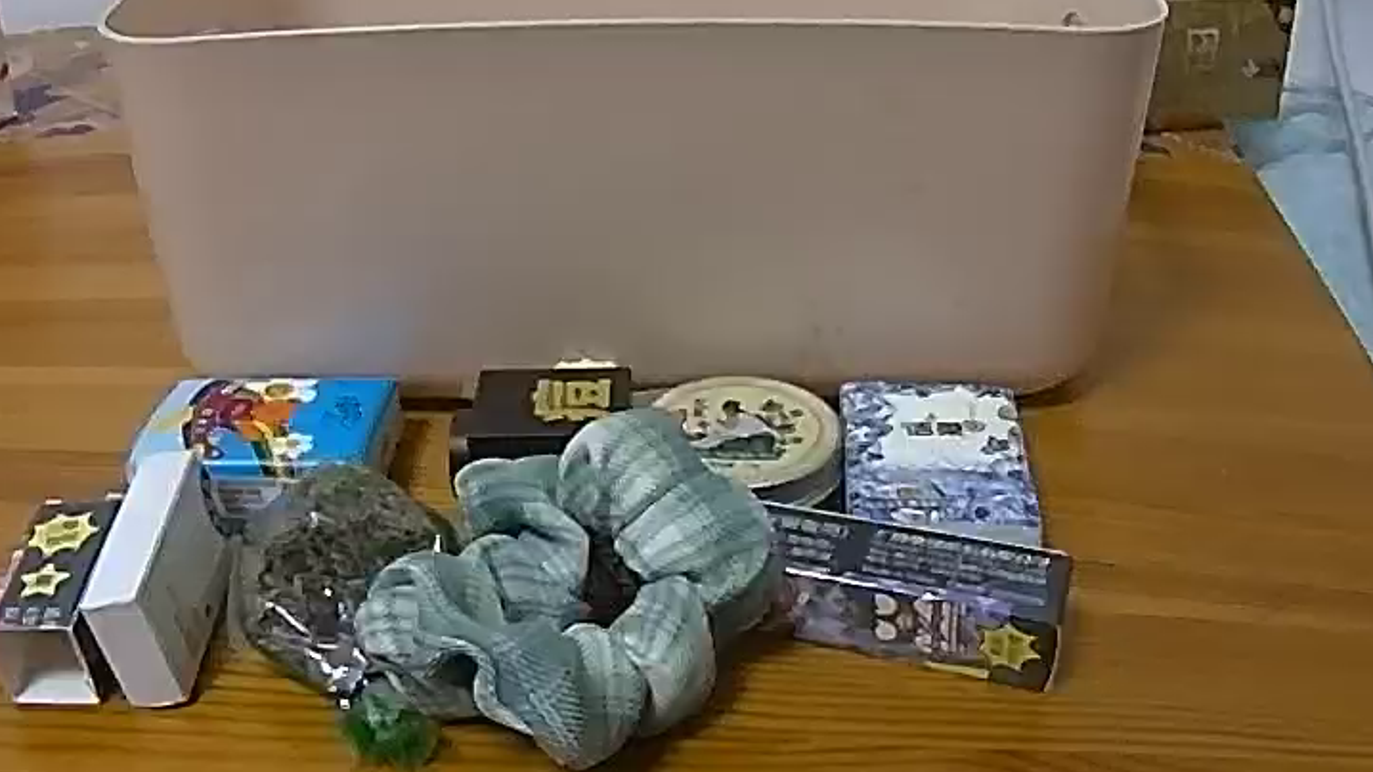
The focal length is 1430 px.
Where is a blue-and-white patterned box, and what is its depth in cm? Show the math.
Position in the image: (937, 453)
Edge pixels: (844, 462), (1031, 467)
Apparent size = √((1031 − 844)² + (467 − 462)²) = 187 px
True size ≈ 4.7 cm
Depth = focal length × true size / apparent size = 1430 × 4.7 / 187 = 35.9 cm
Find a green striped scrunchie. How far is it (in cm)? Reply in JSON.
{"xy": [599, 578], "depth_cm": 30.7}
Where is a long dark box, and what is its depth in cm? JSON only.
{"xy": [924, 606], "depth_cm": 30.8}
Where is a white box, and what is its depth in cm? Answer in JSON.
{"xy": [159, 587], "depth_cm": 30.0}
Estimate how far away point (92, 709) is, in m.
0.307
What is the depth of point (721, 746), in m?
0.300
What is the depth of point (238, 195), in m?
0.352
